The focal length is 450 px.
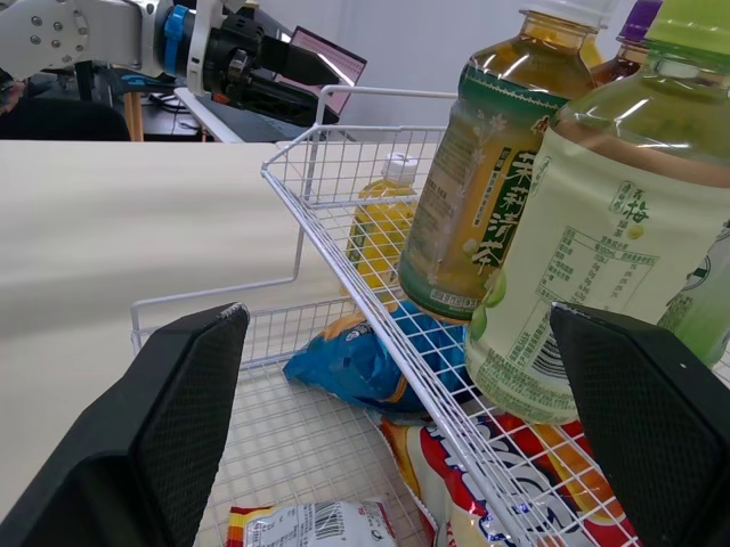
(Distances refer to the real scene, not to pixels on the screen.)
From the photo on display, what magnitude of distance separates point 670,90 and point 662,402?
103 mm

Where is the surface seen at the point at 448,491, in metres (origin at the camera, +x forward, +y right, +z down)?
(0.236, 0.043, 0.115)

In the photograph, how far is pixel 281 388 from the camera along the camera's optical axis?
0.34 metres

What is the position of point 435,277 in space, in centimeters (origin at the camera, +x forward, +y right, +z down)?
(20.8, 3.1, 0.1)

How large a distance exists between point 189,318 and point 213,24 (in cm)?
30.9

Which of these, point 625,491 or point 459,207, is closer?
point 625,491

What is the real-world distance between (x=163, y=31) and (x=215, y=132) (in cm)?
77.3

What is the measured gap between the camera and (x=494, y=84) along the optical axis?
0.16 meters

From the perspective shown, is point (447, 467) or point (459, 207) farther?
point (447, 467)

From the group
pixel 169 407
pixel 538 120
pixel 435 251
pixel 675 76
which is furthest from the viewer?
pixel 435 251

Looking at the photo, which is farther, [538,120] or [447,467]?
[447,467]

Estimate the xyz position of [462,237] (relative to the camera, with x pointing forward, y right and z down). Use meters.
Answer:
(0.193, 0.041, -0.016)

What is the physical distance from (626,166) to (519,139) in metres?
0.05

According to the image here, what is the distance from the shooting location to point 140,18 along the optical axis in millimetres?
315

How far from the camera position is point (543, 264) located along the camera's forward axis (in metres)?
0.15

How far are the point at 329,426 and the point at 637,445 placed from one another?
274 millimetres

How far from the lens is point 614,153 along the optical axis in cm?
12.6

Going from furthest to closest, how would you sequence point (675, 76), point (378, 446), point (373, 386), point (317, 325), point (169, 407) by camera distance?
1. point (317, 325)
2. point (378, 446)
3. point (373, 386)
4. point (675, 76)
5. point (169, 407)

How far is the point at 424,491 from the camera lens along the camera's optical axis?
26.0cm

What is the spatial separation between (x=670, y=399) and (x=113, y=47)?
15.43 inches

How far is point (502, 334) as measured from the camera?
170 mm

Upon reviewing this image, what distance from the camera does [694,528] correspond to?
62mm

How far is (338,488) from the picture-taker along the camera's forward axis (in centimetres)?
28.6
